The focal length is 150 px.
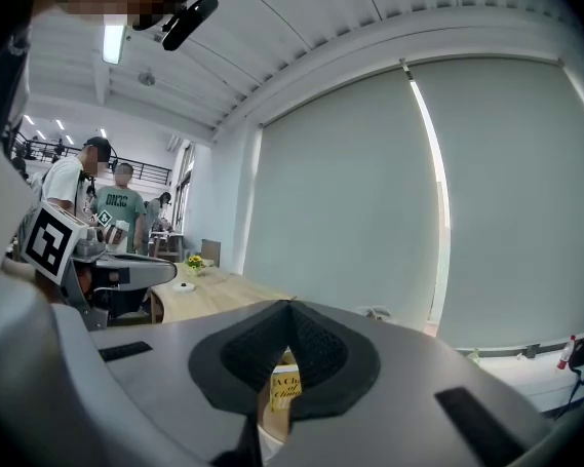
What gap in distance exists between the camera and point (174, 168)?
5.740 meters

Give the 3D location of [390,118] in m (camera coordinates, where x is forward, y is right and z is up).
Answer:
(0.868, 0.731, 0.837)

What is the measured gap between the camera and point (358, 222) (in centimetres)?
104.7

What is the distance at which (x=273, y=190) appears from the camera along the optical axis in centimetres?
160.9

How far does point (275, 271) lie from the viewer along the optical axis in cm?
154.1

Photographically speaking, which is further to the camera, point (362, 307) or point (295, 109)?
point (295, 109)

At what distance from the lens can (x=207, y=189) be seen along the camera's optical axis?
7.686ft

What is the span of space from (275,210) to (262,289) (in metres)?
0.807

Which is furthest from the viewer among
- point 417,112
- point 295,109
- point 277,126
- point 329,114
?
point 277,126

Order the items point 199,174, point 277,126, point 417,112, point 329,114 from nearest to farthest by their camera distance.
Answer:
point 417,112 < point 329,114 < point 277,126 < point 199,174

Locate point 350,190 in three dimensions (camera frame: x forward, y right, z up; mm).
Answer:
(1087, 433, 316)

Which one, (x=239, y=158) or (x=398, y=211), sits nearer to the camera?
(x=398, y=211)

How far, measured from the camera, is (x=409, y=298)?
0.821 metres

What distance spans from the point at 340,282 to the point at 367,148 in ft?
3.357

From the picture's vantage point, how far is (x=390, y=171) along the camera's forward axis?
904 mm

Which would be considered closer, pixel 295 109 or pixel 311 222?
pixel 311 222

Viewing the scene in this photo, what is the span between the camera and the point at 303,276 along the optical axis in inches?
52.32

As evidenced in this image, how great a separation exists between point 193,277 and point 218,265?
2.520ft

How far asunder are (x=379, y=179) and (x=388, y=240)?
1.386 feet

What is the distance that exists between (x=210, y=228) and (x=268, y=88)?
1963 millimetres

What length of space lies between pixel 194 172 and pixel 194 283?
3.060 m

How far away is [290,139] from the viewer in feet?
4.877

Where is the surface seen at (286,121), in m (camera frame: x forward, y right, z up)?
(1.533, -0.056, 1.273)
